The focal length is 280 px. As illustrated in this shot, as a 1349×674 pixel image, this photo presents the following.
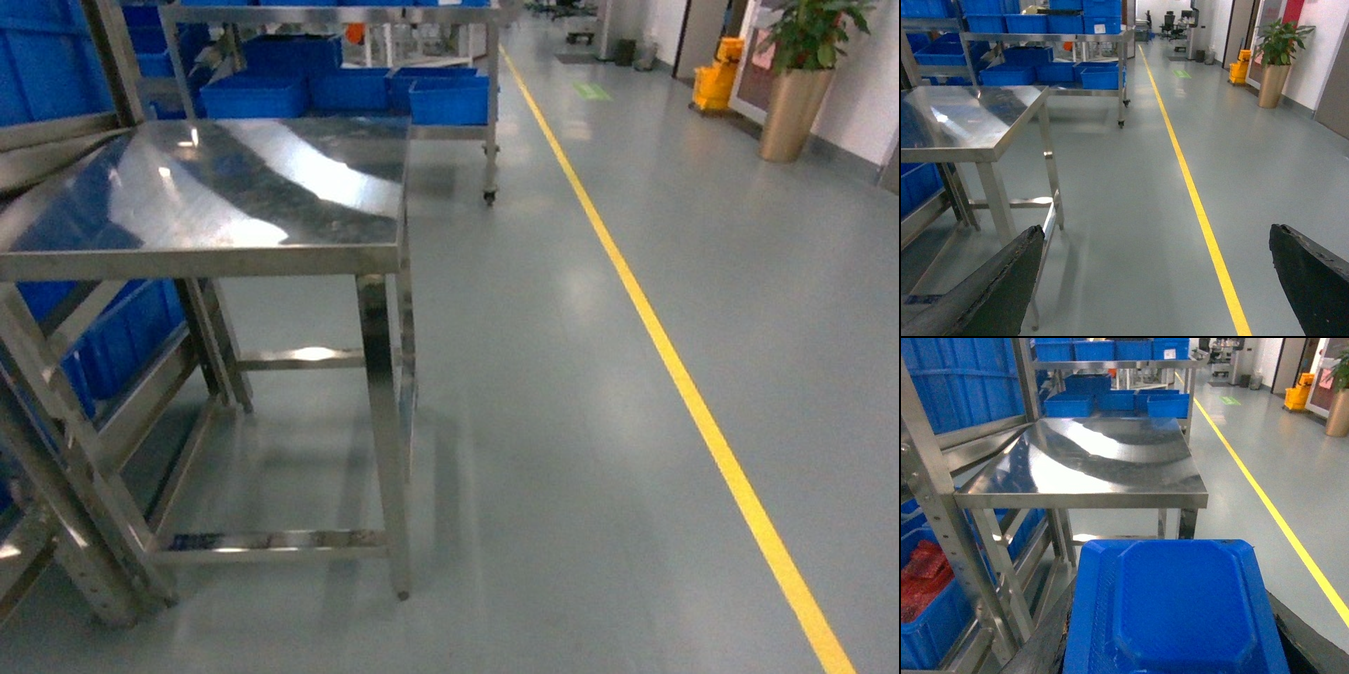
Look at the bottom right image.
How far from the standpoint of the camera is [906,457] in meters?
0.522

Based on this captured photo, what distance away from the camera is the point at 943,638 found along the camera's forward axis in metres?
0.734

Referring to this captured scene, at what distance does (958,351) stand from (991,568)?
610mm

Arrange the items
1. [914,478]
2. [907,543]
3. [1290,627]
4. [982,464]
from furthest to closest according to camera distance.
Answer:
[907,543] > [982,464] > [914,478] > [1290,627]

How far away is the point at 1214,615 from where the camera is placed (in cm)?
6.4

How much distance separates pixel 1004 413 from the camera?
102.0 cm

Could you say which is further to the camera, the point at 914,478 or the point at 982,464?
the point at 982,464

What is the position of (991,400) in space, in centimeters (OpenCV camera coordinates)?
(-46.7, -37.5, 93.4)

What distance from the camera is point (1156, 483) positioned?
64.5cm

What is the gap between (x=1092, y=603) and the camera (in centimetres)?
6.6

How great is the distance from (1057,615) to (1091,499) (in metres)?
0.559

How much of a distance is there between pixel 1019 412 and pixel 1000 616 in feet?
2.524

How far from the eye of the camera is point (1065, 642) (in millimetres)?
63

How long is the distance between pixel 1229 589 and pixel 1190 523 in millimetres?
588

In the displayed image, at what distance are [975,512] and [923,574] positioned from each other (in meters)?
0.492

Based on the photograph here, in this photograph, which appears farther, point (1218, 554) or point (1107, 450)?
point (1107, 450)

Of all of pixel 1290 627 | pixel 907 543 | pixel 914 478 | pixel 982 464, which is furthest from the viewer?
pixel 907 543

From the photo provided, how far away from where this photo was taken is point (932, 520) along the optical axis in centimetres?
59.3

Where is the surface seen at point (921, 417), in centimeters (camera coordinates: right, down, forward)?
(-39.0, -17.7, 52.1)

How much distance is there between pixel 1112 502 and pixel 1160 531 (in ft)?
2.707

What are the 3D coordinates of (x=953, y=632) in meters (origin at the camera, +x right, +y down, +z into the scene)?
(-0.489, 0.324, 0.772)

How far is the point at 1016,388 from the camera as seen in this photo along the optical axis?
1089 mm

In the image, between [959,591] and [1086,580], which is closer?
[1086,580]
